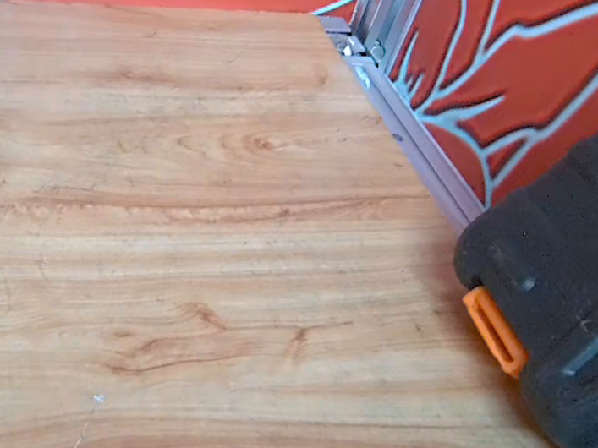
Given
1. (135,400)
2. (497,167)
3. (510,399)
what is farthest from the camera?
(497,167)

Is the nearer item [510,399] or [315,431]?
[315,431]

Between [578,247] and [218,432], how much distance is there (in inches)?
5.54

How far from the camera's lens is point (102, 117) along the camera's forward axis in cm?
31.1

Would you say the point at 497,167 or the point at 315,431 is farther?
the point at 497,167

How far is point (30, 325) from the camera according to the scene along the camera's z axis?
0.661 ft

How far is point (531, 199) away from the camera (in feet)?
0.824

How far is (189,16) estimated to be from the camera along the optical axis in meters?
0.424

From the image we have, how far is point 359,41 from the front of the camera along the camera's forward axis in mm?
498

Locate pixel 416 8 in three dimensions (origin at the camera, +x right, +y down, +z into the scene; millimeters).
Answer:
(83, -154, 505)

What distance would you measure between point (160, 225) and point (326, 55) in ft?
0.701

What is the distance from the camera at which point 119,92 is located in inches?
13.09

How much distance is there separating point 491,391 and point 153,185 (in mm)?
173

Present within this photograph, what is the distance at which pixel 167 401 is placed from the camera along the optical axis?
0.654ft

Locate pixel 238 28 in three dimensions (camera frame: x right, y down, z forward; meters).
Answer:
(-0.047, -0.130, 0.427)

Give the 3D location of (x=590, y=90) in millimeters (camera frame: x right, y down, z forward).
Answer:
(152, -65, 376)

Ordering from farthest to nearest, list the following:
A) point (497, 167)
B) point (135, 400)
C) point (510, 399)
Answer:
point (497, 167)
point (510, 399)
point (135, 400)

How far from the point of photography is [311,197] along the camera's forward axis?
31.3cm

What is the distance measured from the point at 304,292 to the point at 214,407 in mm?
73

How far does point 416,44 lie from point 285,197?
9.79 inches

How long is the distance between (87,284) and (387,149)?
0.671 feet

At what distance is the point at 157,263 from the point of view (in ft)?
0.808
